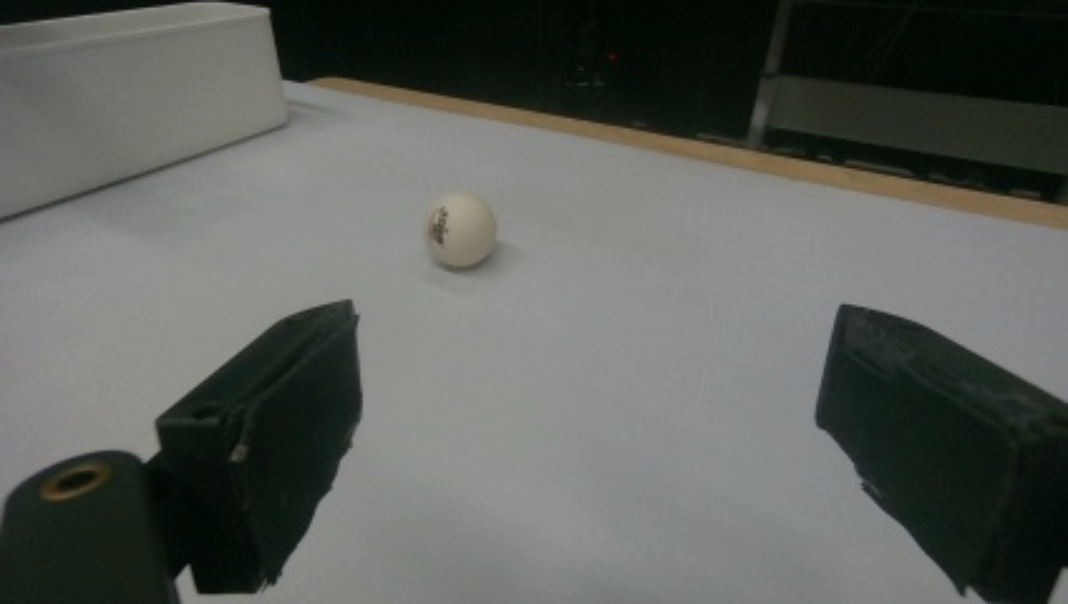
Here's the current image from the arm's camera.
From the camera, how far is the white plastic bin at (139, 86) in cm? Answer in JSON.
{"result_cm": 38.2}
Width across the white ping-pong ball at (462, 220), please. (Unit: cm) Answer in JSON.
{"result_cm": 3.6}
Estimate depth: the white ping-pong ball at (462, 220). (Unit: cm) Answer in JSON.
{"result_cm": 28.0}
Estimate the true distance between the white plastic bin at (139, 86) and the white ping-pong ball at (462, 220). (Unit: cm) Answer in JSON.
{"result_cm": 28.3}
